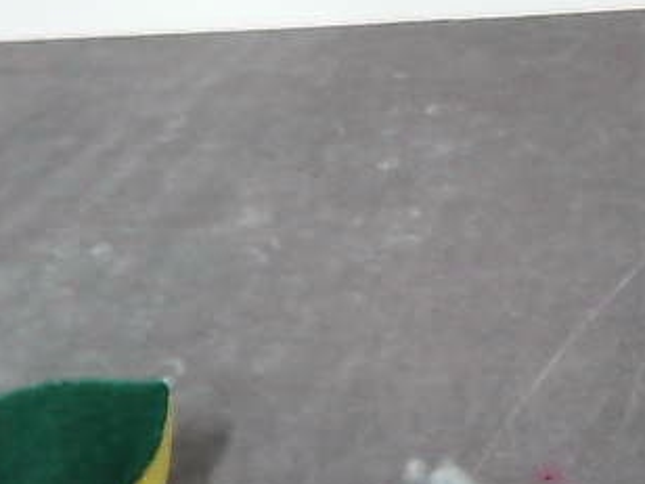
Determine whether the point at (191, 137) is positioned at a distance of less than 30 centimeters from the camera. no
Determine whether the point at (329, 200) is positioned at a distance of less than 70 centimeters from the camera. yes
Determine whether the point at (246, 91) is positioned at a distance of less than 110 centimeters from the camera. yes
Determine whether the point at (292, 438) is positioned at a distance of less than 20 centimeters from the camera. no
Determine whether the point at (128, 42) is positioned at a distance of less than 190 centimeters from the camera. yes
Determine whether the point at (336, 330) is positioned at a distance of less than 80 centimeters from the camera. yes
